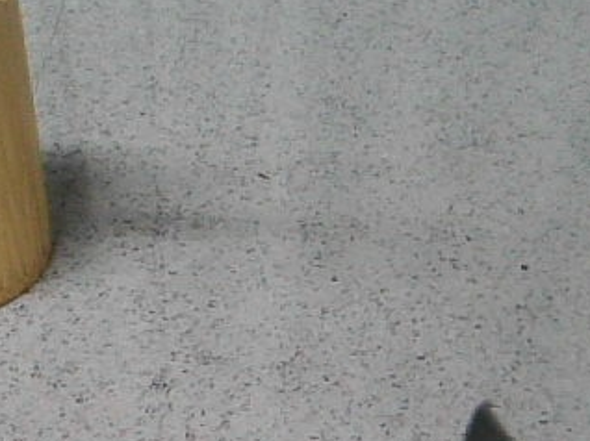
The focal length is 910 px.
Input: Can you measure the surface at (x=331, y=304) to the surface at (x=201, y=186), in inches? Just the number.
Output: 3.7
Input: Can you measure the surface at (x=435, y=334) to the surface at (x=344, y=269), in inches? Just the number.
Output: 2.0
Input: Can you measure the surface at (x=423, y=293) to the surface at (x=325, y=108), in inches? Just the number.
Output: 5.4
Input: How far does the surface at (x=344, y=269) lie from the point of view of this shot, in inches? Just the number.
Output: 15.9
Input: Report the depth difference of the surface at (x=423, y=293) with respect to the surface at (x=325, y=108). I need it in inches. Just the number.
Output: -3.8
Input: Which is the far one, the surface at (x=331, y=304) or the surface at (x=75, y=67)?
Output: surface at (x=75, y=67)
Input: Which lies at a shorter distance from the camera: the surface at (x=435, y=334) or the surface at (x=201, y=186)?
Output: surface at (x=435, y=334)
